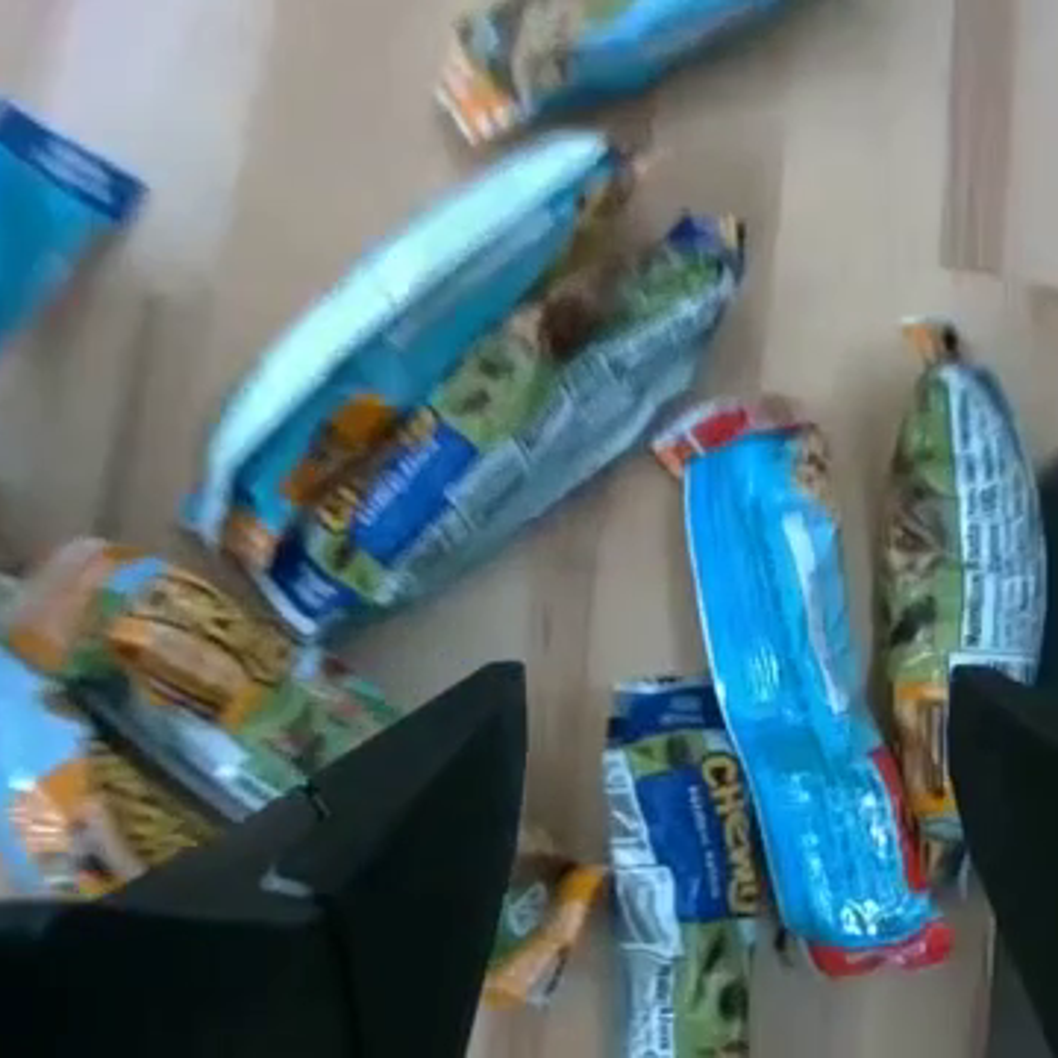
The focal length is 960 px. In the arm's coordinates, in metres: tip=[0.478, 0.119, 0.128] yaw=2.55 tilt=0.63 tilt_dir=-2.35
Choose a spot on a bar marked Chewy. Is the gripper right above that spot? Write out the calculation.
Bar marked Chewy: at (674, 853)
Spot straight below the gripper: (643, 745)
Error right in the picture ≈ 0.006 m
Error up in the picture ≈ -0.021 m
Picture right, in the arm's axes = (cos(yaw), sin(yaw)) = (cos(2.55), sin(2.55)) = (-0.830, 0.558)
Picture up, in the arm's axes = (-sin(yaw), cos(yaw)) = (-0.558, -0.830)
Move = error right × picture right + error up × picture up = 0.006 × (-0.830, 0.558) + (-0.021) × (-0.558, -0.830) = (0.007, 0.021) m
Goal = tip + move = (0.478, 0.119) + (0.007, 0.021) = (0.485, 0.140) m
Distance to move = √(0.007² + 0.021²) = 0.022 m
Lined up (within 0.02 m)? 0.022 ≥ 0.02, so no
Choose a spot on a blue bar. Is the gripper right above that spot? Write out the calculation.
Blue bar: at (786, 662)
Spot straight below the gripper: (643, 745)
Error right in the picture ≈ 0.029 m
Error up in the picture ≈ 0.017 m
Picture right, in the arm's axes = (cos(yaw), sin(yaw)) = (cos(2.55), sin(2.55)) = (-0.830, 0.558)
Picture up, in the arm's axes = (-sin(yaw), cos(yaw)) = (-0.558, -0.830)
Move = error right × picture right + error up × picture up = 0.029 × (-0.830, 0.558) + 0.017 × (-0.558, -0.830) = (-0.034, 0.002) m
Goal = tip + move = (0.478, 0.119) + (-0.034, 0.002) = (0.444, 0.121) m
Distance to move = √((-0.034)² + 0.002²) = 0.034 m
Lined up (within 0.02 m)? 0.034 ≥ 0.02, so no
